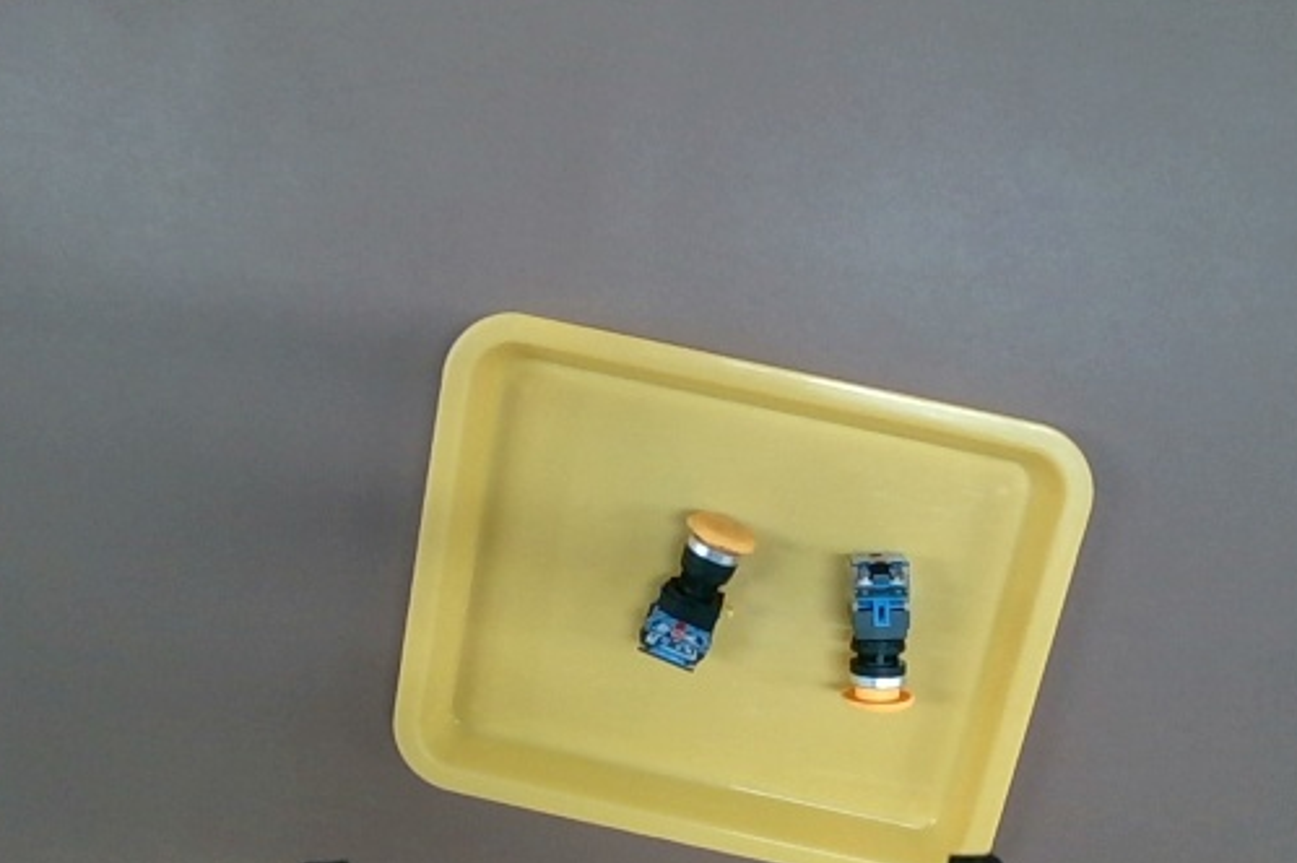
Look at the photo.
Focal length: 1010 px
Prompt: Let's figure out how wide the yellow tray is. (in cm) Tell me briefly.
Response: 33.0 cm wide.

